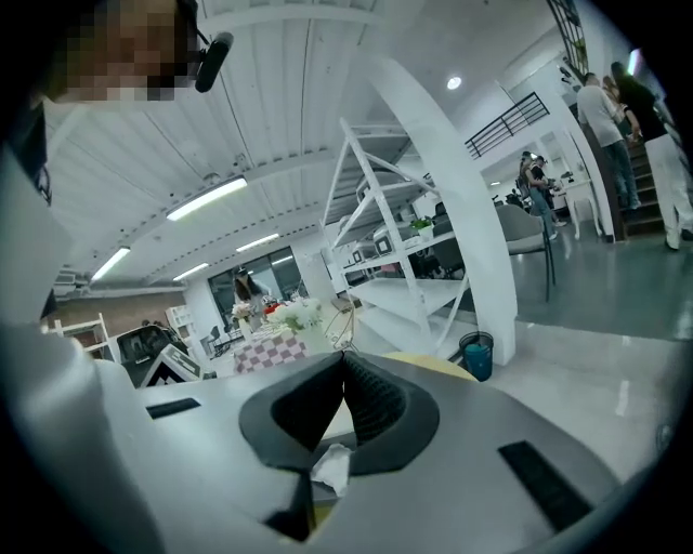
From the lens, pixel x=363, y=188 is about 48.2 in away.
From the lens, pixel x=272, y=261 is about 190.3 in away.
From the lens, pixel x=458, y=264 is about 52.1 in away.
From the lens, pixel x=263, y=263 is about 185.9 in away.
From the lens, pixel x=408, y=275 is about 35.7 in away.
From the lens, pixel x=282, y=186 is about 107.4 in away.
